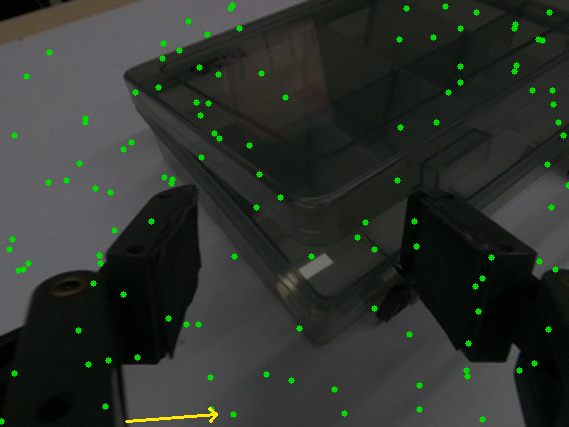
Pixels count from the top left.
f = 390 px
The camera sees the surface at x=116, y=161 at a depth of one hundred ninety-eight millimetres.
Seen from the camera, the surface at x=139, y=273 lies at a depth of seventy-one millimetres.
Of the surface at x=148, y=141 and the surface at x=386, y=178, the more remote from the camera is the surface at x=148, y=141.
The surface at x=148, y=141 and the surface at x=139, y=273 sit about one hundred fifty-two millimetres from each other.
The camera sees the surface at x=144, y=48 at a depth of two hundred sixty-nine millimetres.
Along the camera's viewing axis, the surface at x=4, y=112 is two hundred twenty-eight millimetres out.
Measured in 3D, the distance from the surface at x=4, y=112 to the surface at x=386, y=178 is two hundred forty-two millimetres.
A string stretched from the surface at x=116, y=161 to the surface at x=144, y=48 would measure one hundred fourteen millimetres.
